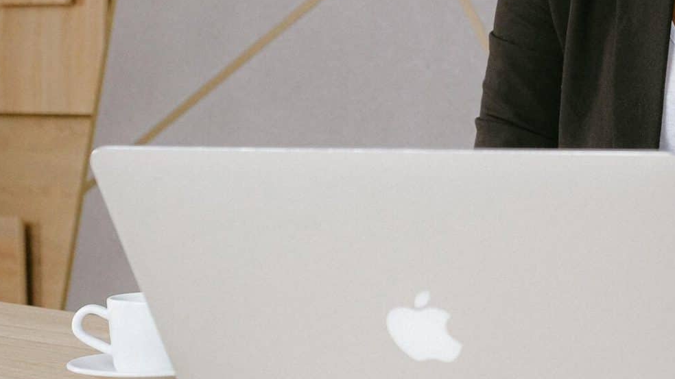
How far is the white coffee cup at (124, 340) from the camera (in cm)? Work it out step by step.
Edge pixels: (110, 296), (142, 377)
True size ~ 6.0 cm
Size in the image = sqrt((142 - 110)**2 + (377 - 296)**2) = 87 px
Focal length ~ 1630 px
Distance from the camera = focal length * true size / size in the image = 1630 * 6.0 / 87 = 112.4 cm
